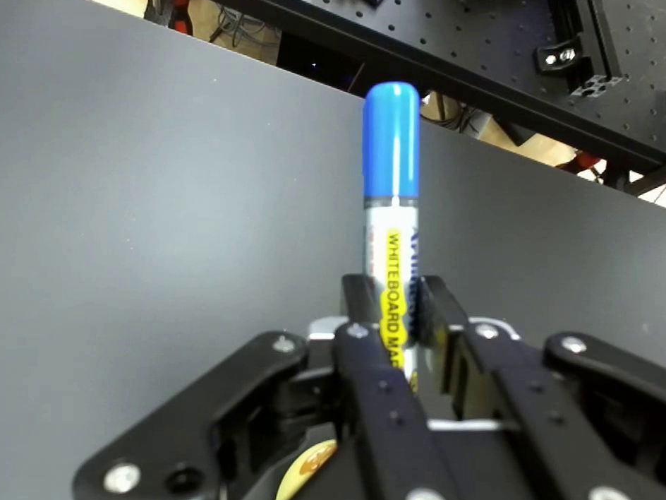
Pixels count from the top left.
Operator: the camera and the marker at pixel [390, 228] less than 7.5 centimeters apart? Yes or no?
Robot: No
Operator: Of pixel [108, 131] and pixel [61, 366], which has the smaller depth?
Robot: Pixel [61, 366]
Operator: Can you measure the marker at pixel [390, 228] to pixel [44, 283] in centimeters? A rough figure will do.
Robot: 25 centimeters
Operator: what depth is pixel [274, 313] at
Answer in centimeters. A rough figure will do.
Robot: 35 centimeters
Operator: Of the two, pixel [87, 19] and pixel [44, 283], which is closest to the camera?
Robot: Pixel [44, 283]
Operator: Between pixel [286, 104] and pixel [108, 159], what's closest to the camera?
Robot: Pixel [108, 159]
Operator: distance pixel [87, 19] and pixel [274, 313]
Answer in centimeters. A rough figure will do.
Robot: 26 centimeters
